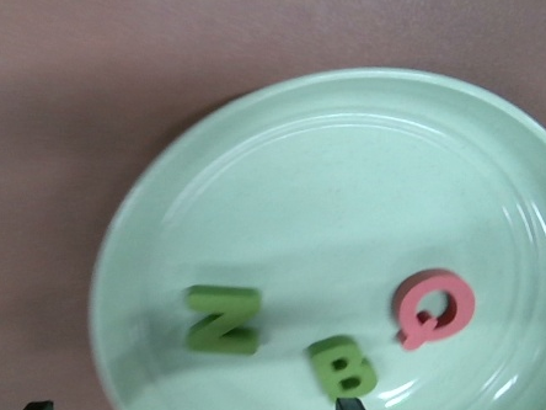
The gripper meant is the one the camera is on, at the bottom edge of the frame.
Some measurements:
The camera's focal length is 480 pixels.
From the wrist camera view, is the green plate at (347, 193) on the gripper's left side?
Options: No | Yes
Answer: No
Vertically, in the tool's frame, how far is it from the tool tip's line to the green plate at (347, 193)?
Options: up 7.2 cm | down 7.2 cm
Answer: up 7.2 cm
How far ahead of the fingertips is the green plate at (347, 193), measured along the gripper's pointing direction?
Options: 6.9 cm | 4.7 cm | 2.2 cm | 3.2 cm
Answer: 3.2 cm
